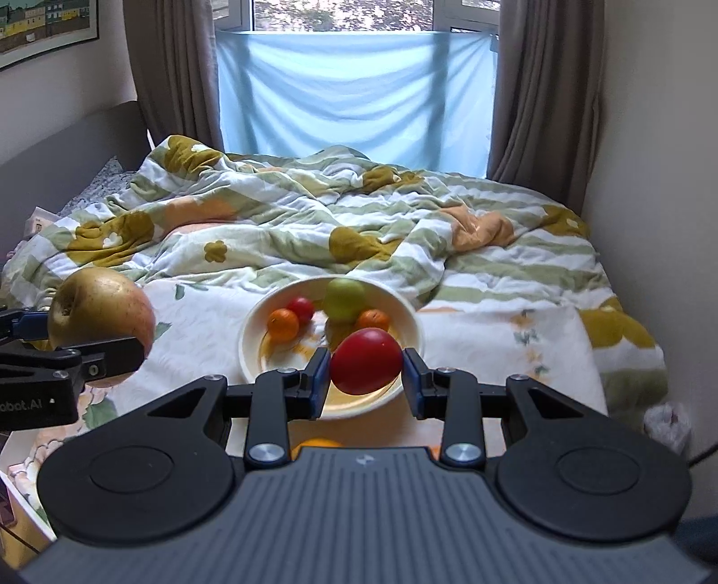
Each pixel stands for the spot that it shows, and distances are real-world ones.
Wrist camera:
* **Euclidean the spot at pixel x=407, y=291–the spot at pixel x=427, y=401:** 549 mm
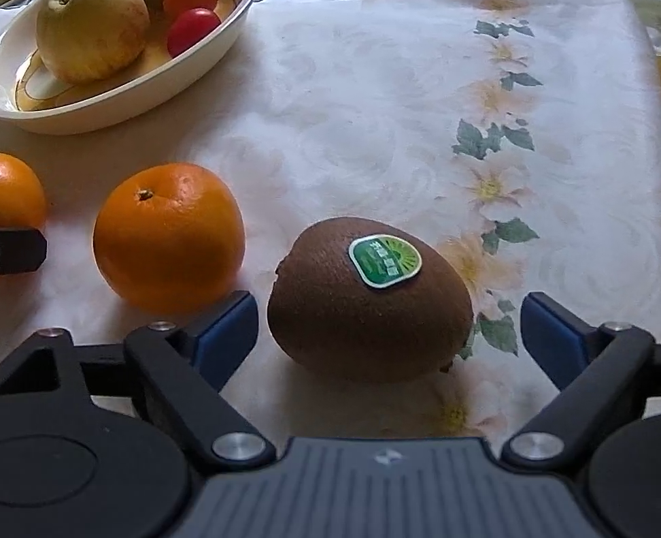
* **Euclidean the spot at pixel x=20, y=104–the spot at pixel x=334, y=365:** 258 mm
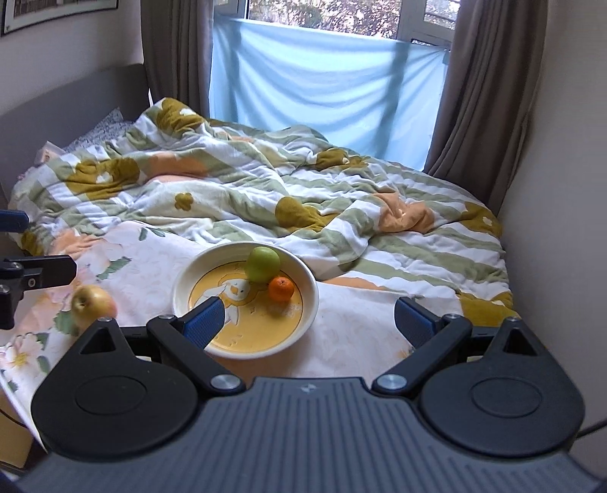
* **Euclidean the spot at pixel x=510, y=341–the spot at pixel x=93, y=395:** 116 mm
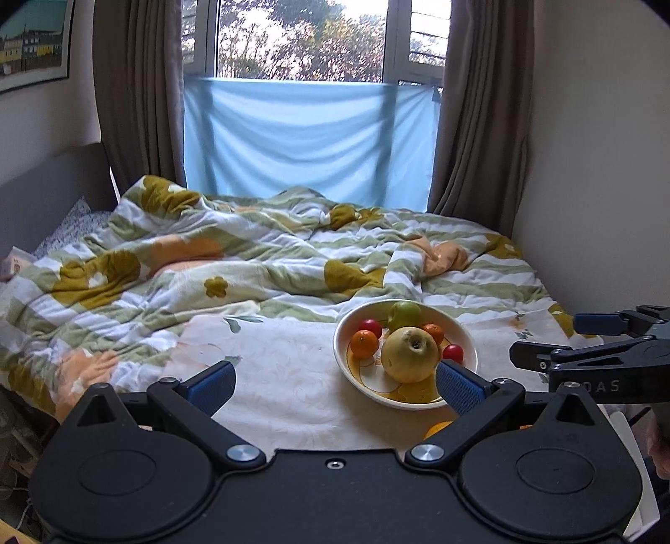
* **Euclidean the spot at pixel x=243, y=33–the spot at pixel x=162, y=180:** 856 mm
